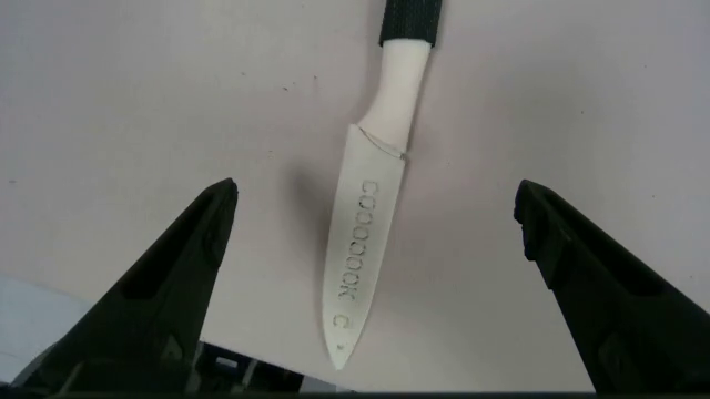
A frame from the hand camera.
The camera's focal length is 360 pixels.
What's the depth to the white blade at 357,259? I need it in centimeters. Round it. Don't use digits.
Fifteen centimetres.
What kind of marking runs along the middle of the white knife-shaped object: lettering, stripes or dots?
Lettering
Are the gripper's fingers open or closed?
The gripper's fingers are open.
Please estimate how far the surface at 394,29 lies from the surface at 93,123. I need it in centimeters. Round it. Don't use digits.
Twelve centimetres.
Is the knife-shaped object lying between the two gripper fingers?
Yes, it is lying on the surface between the two fingers.
